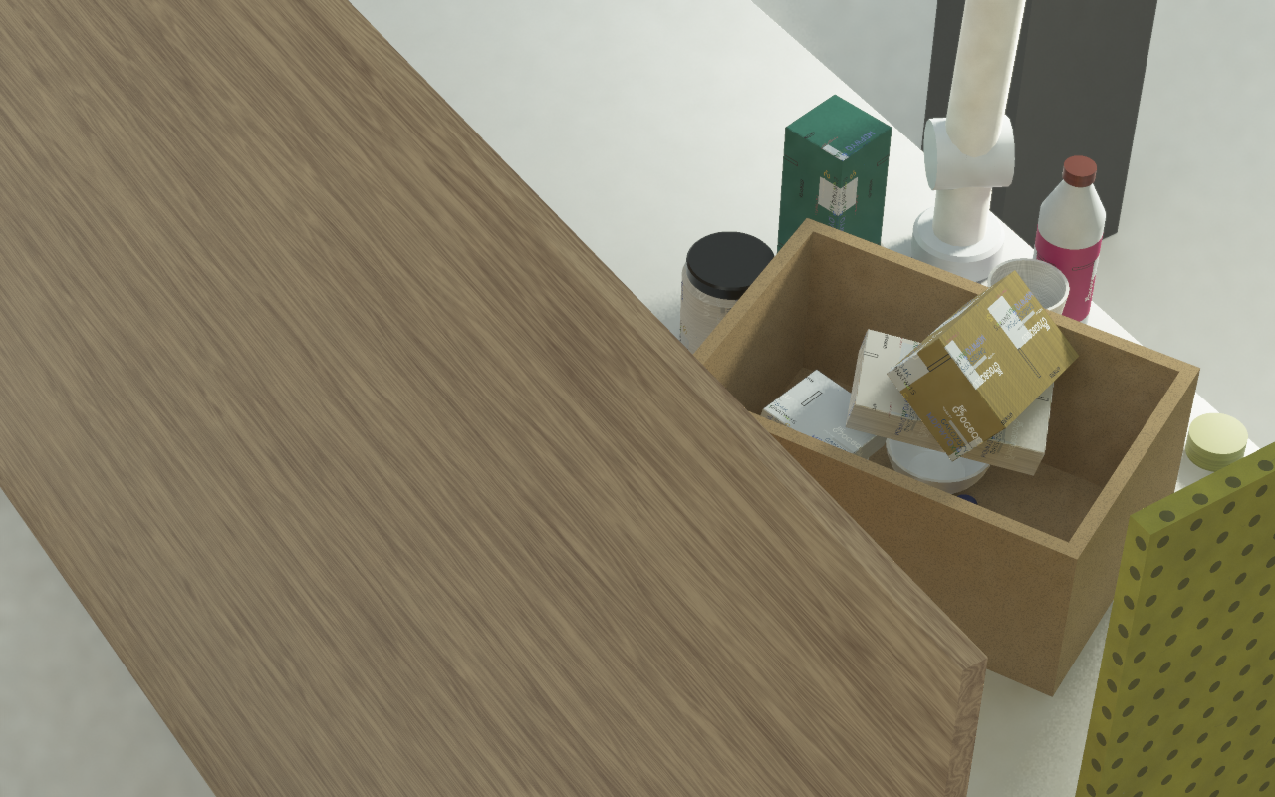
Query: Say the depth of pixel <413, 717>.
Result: Depth: 2.76 metres.
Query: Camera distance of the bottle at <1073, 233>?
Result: Maybe 2.67 metres.
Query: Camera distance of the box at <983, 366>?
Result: The camera is 2.42 metres from the box at <983, 366>.
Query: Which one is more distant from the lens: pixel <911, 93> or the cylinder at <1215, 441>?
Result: Pixel <911, 93> is more distant.
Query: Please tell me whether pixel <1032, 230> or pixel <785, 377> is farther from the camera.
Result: It's pixel <1032, 230>.
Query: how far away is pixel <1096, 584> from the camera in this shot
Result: 2.43 metres from the camera.
